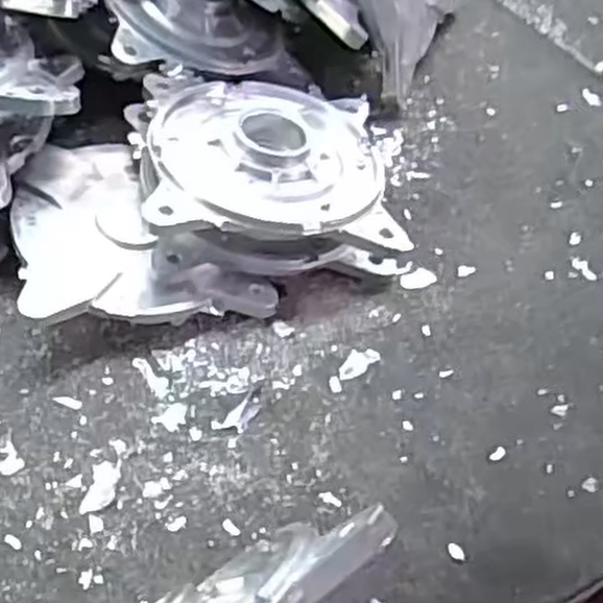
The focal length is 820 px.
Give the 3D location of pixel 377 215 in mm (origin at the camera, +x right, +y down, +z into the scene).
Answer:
(40, -47, 477)

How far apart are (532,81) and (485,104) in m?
0.04

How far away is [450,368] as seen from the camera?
18.51 inches

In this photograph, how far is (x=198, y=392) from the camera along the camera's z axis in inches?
17.44

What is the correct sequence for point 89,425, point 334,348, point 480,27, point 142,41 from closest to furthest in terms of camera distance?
point 89,425
point 334,348
point 142,41
point 480,27

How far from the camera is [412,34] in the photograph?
23.47 inches

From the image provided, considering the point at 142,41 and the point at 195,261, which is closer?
the point at 195,261

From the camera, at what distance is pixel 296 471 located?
42.0 cm

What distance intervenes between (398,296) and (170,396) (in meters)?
0.15

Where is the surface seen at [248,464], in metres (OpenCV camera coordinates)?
(-0.028, 0.084, 0.419)

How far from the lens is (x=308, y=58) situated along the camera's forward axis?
630 mm

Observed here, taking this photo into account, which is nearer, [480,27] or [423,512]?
[423,512]

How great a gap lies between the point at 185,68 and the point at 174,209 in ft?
0.45

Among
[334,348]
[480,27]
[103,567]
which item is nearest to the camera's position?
[103,567]

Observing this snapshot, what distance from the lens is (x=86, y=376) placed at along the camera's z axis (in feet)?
1.45

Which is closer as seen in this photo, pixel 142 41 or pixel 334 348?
pixel 334 348

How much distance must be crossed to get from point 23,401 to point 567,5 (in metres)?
0.52

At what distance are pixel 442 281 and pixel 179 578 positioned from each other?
0.24 metres

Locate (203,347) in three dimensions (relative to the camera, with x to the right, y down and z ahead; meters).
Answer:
(-0.056, 0.027, 0.461)

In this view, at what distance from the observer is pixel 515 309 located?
501mm

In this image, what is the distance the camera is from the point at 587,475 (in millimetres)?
434

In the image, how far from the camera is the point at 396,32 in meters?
0.57

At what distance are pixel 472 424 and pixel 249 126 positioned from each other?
207mm
